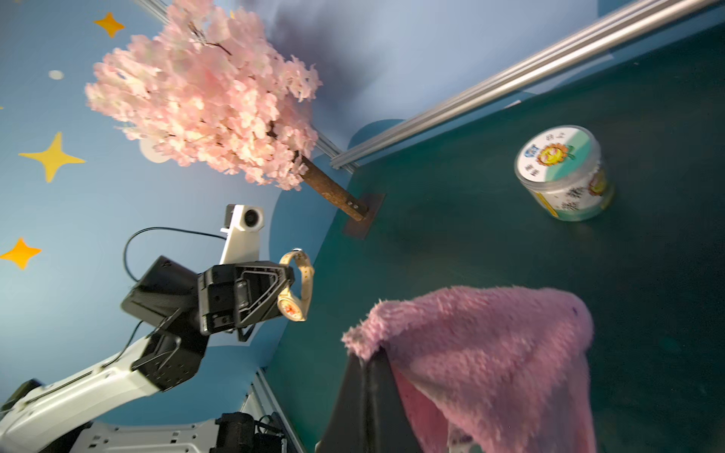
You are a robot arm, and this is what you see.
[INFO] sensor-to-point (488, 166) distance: 50.3 cm
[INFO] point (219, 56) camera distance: 41.3 cm
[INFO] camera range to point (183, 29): 39.8 cm
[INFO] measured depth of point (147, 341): 35.2 cm
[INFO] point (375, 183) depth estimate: 84.4 cm
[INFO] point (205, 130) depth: 51.8 cm
